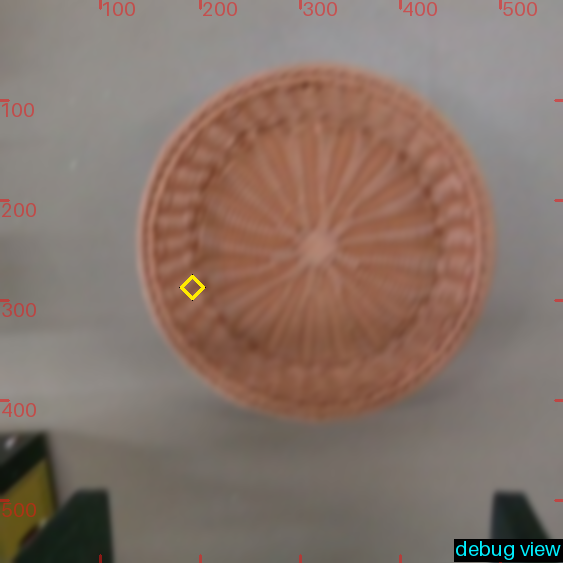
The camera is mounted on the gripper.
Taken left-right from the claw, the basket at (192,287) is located 12.8 centimetres to the left.
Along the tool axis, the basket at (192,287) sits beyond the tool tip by 41.1 centimetres.
